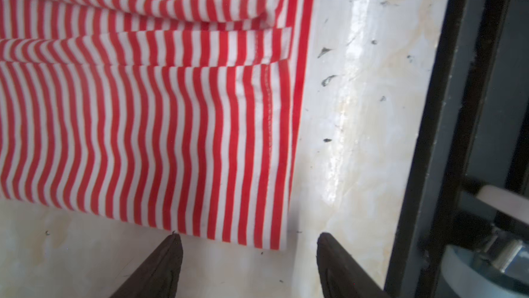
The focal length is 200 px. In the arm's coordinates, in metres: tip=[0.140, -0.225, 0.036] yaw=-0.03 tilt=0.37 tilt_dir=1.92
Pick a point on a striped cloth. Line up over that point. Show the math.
Striped cloth: pixel (131, 71)
Going straight down, the gripper lands at: (250, 218)
Gap right in the image ≈ -0.072 m
Gap up in the image ≈ 0.084 m
Image right, in the arm's axes = (cos(yaw), sin(yaw)) = (cos(-0.03), sin(-0.03)) = (1.000, -0.030)
Image up, in the arm's axes = (-sin(yaw), cos(yaw)) = (0.030, 1.000)
Move = gap right × image right + gap up × image up = -0.072 × (1.000, -0.030) + 0.084 × (0.030, 1.000) = (-0.069, 0.086) m
Target = tip + move = (0.140, -0.225) + (-0.069, 0.086) = (0.071, -0.139) m
Length of the move = √((-0.069)² + 0.086²) = 0.110 m
Lined up before moving (within 0.02 m)? 0.110 ≥ 0.02, so no
